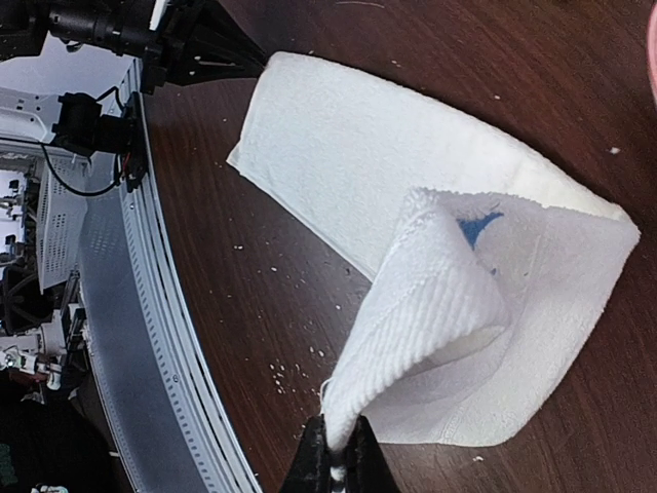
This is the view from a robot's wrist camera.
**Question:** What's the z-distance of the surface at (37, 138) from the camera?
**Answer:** 36.7 centimeters

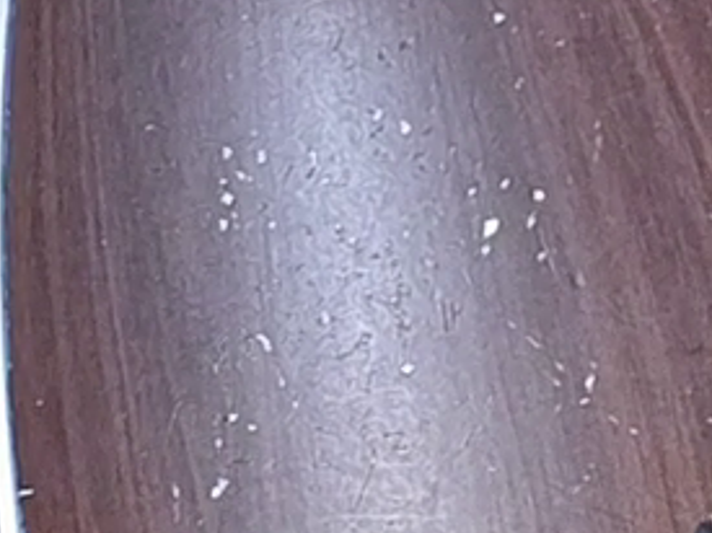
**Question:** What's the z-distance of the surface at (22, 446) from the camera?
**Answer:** 29.6 centimeters

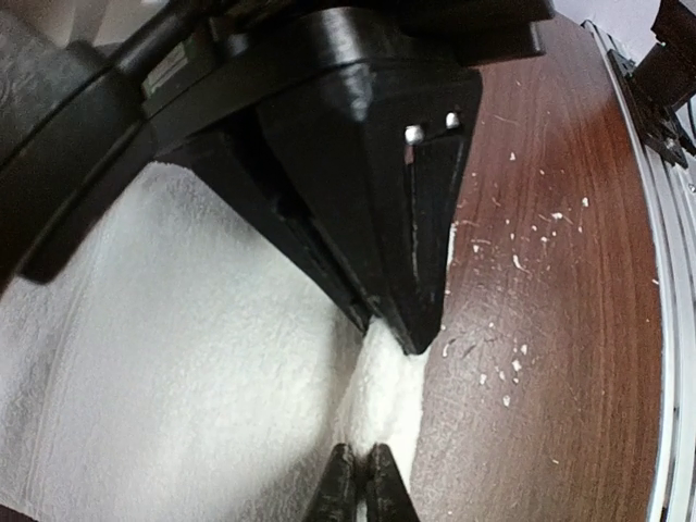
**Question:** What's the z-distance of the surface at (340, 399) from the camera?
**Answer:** 11.4 centimeters

